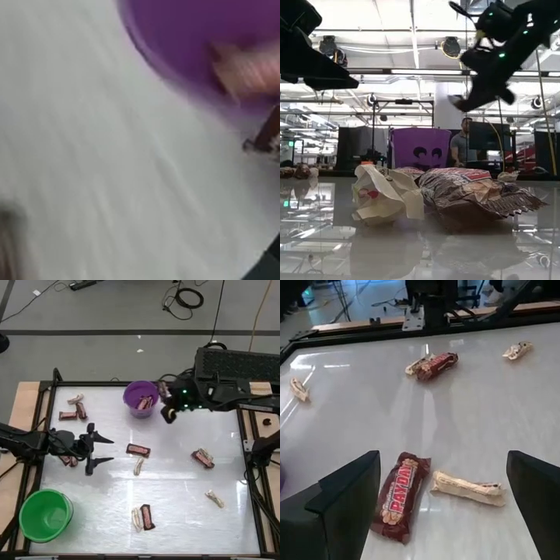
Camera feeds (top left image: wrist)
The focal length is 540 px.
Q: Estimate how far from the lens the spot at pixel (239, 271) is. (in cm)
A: ~26.0 centimetres
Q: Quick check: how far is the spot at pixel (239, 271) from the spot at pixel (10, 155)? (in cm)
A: ~15.1 centimetres
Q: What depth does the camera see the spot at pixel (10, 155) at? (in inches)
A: ~13.2 inches
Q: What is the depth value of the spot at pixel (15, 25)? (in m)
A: ~0.377 metres
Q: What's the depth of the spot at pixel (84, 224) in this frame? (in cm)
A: ~30.1 centimetres
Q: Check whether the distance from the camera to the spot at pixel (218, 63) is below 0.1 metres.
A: no
